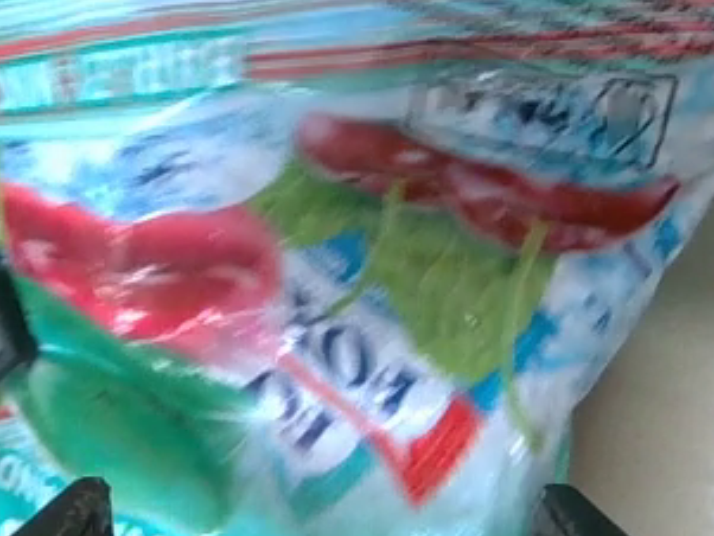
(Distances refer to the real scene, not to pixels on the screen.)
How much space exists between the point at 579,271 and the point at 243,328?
37 millimetres

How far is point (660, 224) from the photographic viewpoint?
94 mm

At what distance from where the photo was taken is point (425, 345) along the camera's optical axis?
9.6 centimetres

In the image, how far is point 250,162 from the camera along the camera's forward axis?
0.098 metres

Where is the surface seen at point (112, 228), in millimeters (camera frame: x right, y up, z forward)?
(-29, 5, 108)

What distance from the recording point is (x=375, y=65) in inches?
3.54

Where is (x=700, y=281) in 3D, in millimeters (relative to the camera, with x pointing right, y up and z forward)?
(40, -1, 111)

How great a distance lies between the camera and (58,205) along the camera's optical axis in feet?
0.368

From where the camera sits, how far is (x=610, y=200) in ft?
0.301

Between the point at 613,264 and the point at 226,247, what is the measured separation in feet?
0.133

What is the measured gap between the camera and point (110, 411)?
0.120 meters

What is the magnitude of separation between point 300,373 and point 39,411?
0.047 metres

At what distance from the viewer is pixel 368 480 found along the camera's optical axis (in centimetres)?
10.2

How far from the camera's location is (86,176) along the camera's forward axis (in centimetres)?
10.8

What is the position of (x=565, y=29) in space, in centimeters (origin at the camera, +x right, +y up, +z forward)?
(2.0, 2.3, 8.8)

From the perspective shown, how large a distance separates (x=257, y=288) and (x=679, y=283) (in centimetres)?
5.0

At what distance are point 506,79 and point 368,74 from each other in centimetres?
1.3
